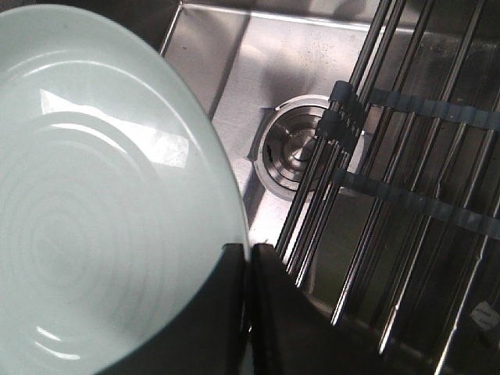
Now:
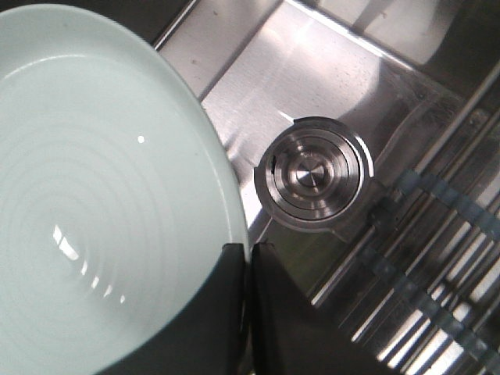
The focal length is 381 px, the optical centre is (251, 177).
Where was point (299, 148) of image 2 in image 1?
[287, 130]
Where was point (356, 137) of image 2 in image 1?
hidden
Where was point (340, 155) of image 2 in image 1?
hidden
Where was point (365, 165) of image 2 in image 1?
hidden
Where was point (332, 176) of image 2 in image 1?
hidden
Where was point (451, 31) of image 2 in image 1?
out of view
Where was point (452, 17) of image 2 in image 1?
out of view
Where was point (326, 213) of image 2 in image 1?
hidden
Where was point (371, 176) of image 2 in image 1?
hidden
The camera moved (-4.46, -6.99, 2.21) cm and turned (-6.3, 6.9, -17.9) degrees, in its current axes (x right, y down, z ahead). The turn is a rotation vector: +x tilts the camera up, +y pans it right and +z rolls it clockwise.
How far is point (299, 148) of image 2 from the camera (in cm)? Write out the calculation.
Match in image 1: (287, 130)
Lens distortion: small
With the camera's turn undone = (287, 130) rotated by (6.3, -6.9, 17.9) degrees = (261, 94)
Shift in y = 94 − 148 = -54 px
Pixels from centre = 94 − 177 = -83 px
Depth = (focal length × move down − pixels from centre × move ahead) ÷ shift = (381 × (-6.99) − (-83) × 2.21) ÷ (-54) = (-2663.19 − (-183.43)) ÷ (-54) = -2479.76 ÷ (-54) = 45.9 cm
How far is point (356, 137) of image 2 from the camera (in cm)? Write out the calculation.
Match in image 1: hidden, so can't triangulate
Depth by eye ≈ 44.8 cm
